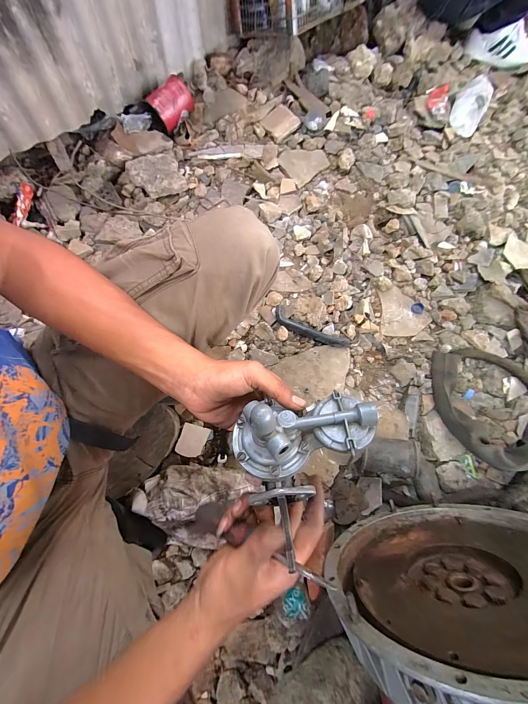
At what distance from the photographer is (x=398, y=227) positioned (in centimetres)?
76.1

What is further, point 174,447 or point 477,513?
point 174,447

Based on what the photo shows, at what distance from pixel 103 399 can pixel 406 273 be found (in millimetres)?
757

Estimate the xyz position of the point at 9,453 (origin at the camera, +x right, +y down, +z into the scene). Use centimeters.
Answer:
(-22.5, 9.0, 24.0)

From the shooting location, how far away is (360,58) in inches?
32.72

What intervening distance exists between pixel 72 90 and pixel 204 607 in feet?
3.480

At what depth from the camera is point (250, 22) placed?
0.784 m

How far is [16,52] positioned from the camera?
1.867 ft

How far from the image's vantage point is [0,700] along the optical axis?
246 mm

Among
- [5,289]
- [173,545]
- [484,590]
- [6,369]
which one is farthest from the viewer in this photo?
[173,545]

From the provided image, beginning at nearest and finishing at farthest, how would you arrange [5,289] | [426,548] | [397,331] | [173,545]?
[5,289]
[426,548]
[173,545]
[397,331]

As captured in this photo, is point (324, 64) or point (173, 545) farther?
point (324, 64)

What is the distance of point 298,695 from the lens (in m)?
0.392

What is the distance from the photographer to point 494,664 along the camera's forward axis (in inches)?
9.76

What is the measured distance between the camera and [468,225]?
73.8 cm

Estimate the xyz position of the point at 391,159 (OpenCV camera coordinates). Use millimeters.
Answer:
(383, -578, 813)

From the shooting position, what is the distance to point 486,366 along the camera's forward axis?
66.8 centimetres

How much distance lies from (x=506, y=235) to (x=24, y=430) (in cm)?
108.9

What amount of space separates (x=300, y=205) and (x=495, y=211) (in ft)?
1.792

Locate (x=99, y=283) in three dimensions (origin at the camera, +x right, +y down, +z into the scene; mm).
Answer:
(-172, -72, 283)

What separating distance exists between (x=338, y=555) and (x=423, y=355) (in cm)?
49.7

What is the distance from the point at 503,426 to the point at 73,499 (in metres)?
0.847

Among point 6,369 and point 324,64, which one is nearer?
point 6,369
